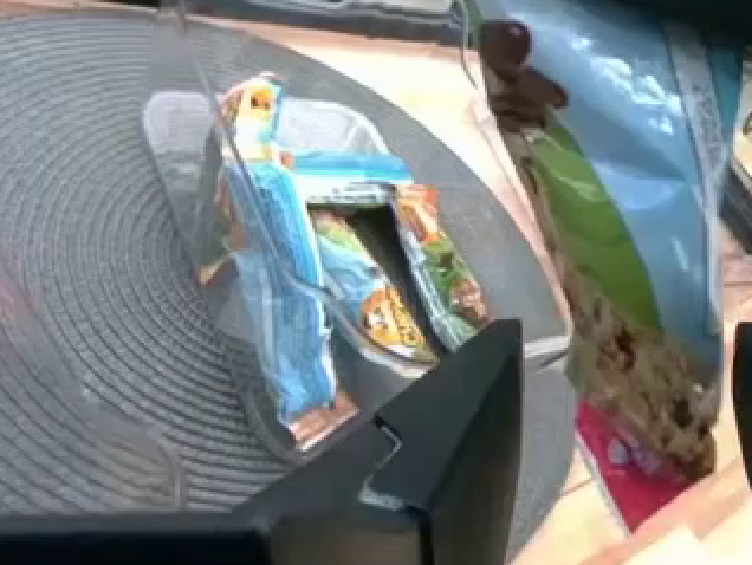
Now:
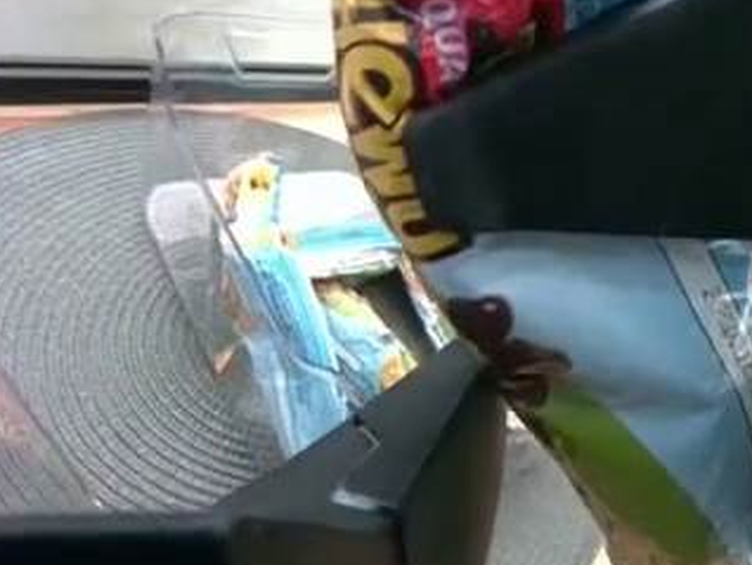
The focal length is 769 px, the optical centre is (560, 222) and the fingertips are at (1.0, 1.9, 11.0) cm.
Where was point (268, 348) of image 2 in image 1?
[258, 265]
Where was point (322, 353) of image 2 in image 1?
[311, 273]
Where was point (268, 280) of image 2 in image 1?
[265, 197]
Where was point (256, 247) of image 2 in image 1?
[256, 163]
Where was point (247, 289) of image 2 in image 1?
[244, 203]
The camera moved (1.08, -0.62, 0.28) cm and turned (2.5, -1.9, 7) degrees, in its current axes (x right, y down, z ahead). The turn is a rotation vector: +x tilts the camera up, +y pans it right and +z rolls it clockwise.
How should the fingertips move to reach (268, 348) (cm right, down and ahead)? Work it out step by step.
Same point in image 1: (258, 265)
Lens distortion: small
Corrected for the turn = (258, 265) rotated by (-2.5, 1.9, -7) degrees = (295, 333)
Disparity in x = 295 - 268 = 27 px
Pixels from centre = 295 - 560 = -265 px
Depth = (focal length * move right - pixels from centre * move ahead) / disparity = (769 * 1.08 - (-265) * 0.28) / 27 = (830.52 - (-74.2)) / 27 = 904.72 / 27 = 33.5 cm
Right of the camera = (x - centre x) * depth / focal length = (268 - 560) * 33.5 / 769 = -12.7 cm
Down from the camera = (y - centre y) * depth / focal length = (348 - 222) * 33.5 / 769 = 5.5 cm
Offset = (right, down, depth) - fingertips = (-12.7, 5.5, 33.5) - (1.0, 1.9, 11.0) = (-13.7, 3.6, 22.5) cm
If I closed now, would that point be between the fingertips? no
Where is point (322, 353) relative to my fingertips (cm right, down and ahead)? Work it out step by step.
Same point in image 1: (311, 273)
Lens distortion: small
Corrected for the turn = (311, 273) rotated by (-2.5, 1.9, -7) degrees = (348, 334)
Disparity in x = 348 - 322 = 26 px
Pixels from centre = 348 - 560 = -212 px
Depth = (focal length * move right - pixels from centre * move ahead) / disparity = (769 * 1.08 - (-212) * 0.28) / 26 = (830.52 - (-59.36)) / 26 = 889.88 / 26 = 34.2 cm
Right of the camera = (x - centre x) * depth / focal length = (322 - 560) * 34.2 / 769 = -10.6 cm
Down from the camera = (y - centre y) * depth / focal length = (353 - 222) * 34.2 / 769 = 5.8 cm
Offset = (right, down, depth) - fingertips = (-10.6, 5.8, 34.2) - (1.0, 1.9, 11.0) = (-11.6, 3.9, 23.2) cm
If I closed now, would that point be between the fingertips? no
